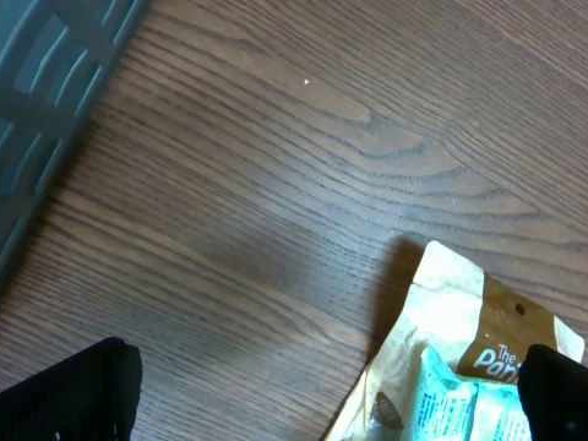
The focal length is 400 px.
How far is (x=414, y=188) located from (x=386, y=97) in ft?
0.19

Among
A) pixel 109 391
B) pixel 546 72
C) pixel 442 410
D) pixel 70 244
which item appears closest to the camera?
pixel 109 391

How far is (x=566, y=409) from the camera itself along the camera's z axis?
2.93 inches

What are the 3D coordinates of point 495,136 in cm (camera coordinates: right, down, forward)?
(13.2, -5.5, 25.0)

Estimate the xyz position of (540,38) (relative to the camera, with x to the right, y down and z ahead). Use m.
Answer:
(0.165, -0.122, 0.252)

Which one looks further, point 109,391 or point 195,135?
point 195,135

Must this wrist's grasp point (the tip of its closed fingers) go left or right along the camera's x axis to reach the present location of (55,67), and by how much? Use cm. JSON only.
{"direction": "left", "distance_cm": 8.9}

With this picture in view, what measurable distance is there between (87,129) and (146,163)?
0.116ft

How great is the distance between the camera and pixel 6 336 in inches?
8.86

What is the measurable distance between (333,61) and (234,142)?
0.254 feet

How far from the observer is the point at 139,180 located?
0.23 m

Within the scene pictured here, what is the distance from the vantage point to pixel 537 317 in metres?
0.24

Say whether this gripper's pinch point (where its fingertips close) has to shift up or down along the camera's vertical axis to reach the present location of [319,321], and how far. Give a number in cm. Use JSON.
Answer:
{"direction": "down", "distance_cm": 2.8}

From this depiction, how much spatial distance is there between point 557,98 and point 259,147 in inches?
8.00

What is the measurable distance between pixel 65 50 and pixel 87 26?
14 millimetres

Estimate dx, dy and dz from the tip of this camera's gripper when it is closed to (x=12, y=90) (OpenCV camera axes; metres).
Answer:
(-0.092, -0.074, 0.032)

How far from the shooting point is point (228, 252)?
0.23 metres

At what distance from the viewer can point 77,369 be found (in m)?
0.08

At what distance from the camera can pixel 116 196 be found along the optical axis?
9.00 inches

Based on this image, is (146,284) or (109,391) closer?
(109,391)

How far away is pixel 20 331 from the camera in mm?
226

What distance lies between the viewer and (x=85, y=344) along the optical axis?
22.9cm

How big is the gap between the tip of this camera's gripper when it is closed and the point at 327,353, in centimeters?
15.6

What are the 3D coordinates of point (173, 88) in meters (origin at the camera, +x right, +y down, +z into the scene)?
(-0.068, -0.074, 0.230)

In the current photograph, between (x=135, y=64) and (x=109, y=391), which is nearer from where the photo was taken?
(x=109, y=391)

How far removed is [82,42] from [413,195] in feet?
0.61

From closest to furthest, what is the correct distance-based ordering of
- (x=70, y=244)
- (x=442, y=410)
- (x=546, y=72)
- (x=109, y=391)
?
(x=109, y=391), (x=442, y=410), (x=70, y=244), (x=546, y=72)
